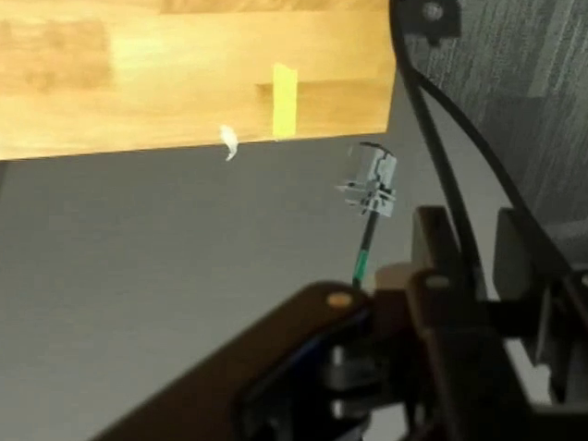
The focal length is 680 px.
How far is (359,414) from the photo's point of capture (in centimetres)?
12.3

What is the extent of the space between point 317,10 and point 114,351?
0.492m

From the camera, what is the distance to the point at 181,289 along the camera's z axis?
93.0 centimetres

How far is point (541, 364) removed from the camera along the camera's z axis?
134 millimetres

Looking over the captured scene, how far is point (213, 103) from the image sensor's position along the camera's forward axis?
68.2 cm

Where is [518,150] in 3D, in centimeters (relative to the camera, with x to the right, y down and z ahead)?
(62.9, -19.7, 184.9)

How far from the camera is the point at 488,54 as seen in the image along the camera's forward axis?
1.605 meters

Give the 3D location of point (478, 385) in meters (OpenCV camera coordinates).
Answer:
(0.025, 0.022, 0.090)

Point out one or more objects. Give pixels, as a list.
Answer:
- black wiring harness [442,165]

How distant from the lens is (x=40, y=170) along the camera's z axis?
1056 millimetres

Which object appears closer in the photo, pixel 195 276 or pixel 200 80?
pixel 200 80

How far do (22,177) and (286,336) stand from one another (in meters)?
1.018

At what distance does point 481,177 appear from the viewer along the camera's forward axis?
1092 mm

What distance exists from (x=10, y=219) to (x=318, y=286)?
95.9cm

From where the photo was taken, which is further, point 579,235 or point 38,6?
point 579,235

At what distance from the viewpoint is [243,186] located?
3.440ft

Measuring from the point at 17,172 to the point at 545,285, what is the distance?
1032 mm
